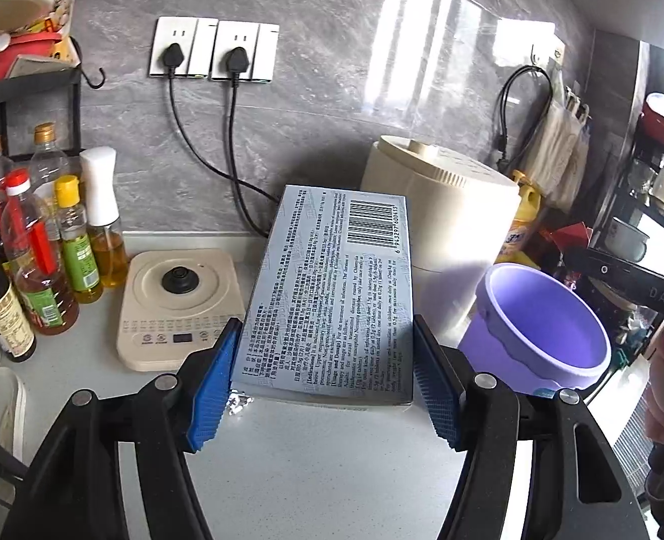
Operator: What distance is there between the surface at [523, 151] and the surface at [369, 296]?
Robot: 70.3 cm
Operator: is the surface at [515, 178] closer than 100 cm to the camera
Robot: yes
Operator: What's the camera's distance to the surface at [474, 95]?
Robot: 48.4 cm
